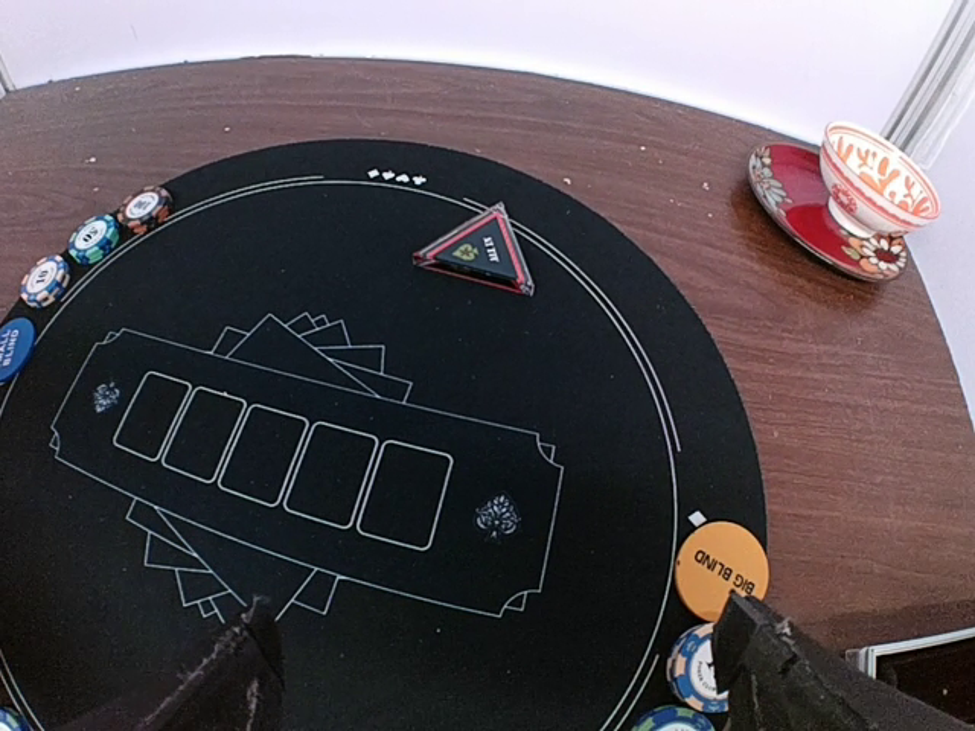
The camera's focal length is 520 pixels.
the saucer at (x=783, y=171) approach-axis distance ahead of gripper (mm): 344
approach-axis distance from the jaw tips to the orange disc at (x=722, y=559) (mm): 94
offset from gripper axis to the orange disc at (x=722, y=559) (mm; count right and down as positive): (+102, +80)
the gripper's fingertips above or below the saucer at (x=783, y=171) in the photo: below
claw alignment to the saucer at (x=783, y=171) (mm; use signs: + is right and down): (+242, -86)
